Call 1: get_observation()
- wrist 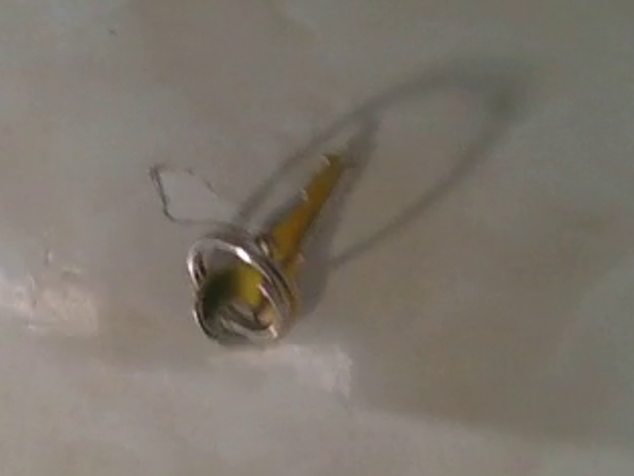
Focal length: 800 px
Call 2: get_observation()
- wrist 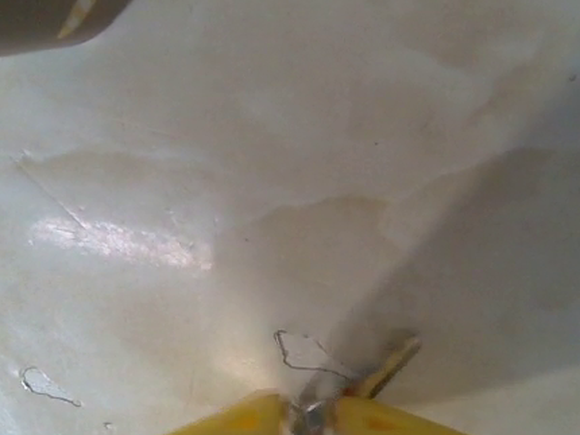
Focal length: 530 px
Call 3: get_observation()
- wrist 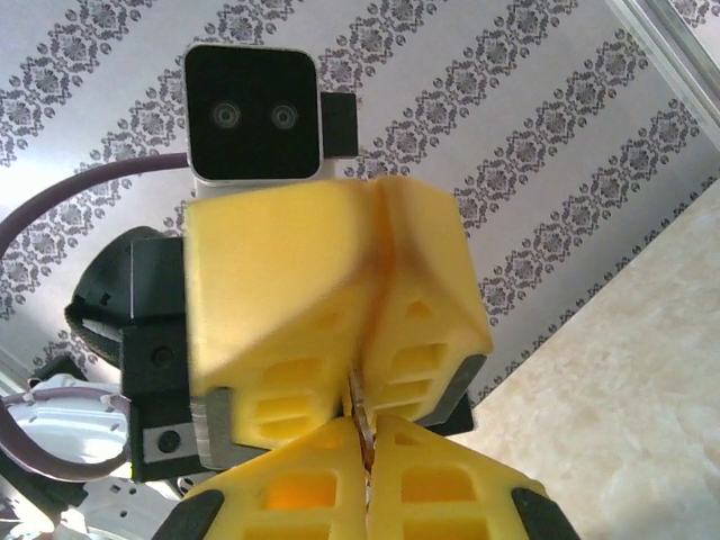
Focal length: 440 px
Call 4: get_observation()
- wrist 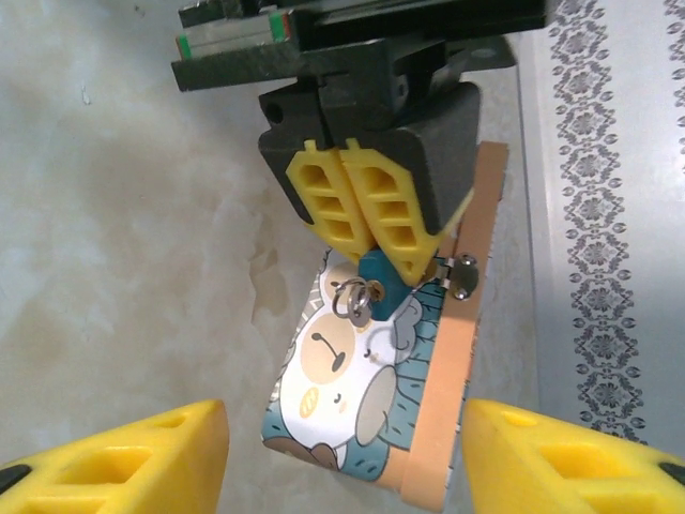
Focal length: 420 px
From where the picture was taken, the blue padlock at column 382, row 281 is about 0.15 m away.
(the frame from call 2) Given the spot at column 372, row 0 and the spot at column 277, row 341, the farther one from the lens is the spot at column 277, row 341.
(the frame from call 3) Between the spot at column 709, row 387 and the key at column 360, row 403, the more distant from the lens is the spot at column 709, row 387.
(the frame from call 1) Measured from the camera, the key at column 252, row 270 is 0.11 m away.
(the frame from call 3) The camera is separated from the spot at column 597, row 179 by 0.67 m.
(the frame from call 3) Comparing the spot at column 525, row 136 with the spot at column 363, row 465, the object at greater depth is the spot at column 525, row 136.
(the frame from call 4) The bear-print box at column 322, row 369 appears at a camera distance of 0.17 m.
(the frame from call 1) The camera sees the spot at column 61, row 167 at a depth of 0.10 m.
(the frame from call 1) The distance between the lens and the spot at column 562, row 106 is 0.10 m.
